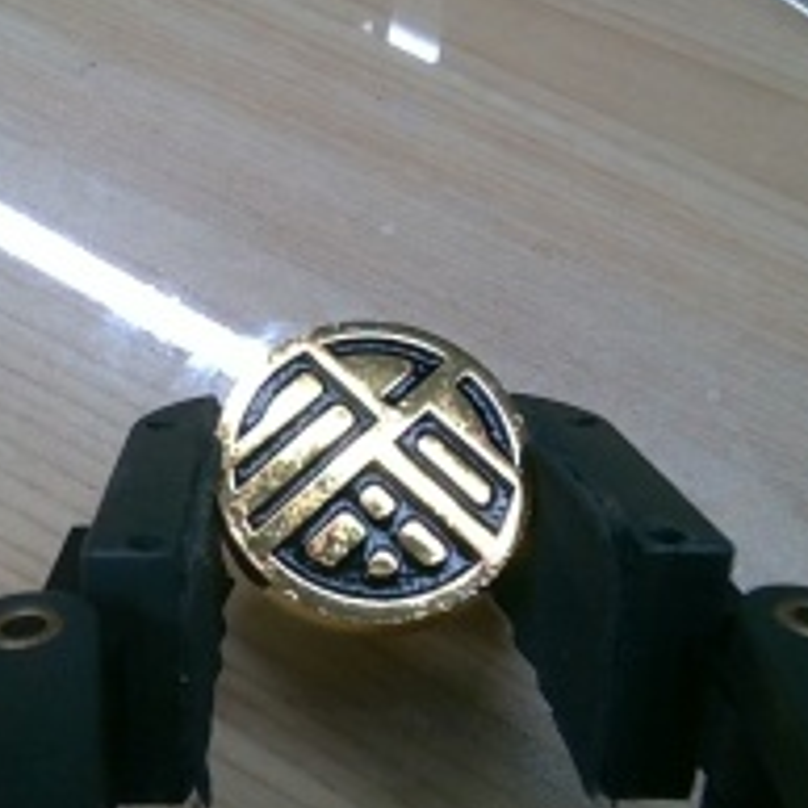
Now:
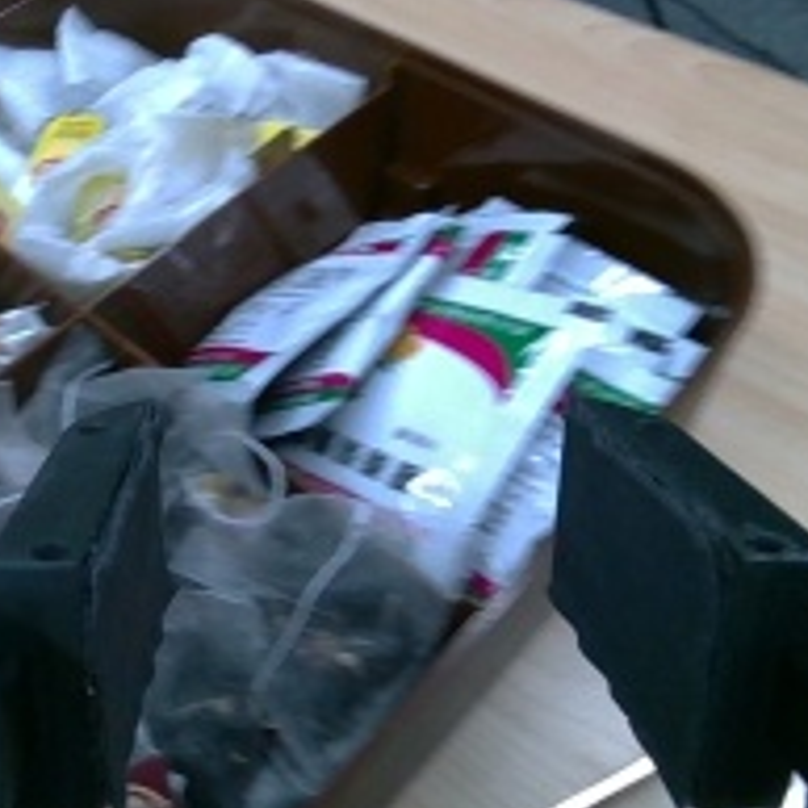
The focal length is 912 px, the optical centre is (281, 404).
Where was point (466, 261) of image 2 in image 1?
out of view
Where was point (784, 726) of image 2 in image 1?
on the gripper
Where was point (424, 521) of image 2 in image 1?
out of view
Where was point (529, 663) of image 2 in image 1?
out of view
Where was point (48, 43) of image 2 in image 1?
out of view
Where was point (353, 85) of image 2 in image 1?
out of view
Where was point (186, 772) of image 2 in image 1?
out of view
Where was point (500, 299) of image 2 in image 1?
out of view
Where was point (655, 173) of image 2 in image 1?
out of view
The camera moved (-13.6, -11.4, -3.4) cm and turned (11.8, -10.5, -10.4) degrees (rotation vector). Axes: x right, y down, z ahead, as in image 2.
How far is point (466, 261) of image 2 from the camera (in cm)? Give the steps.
Match in image 1: out of view, so can't triangulate
Depth: about 24.3 cm
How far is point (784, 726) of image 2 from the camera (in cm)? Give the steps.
Match in image 1: it moves with the camera, so can't triangulate
Depth: about 7.1 cm
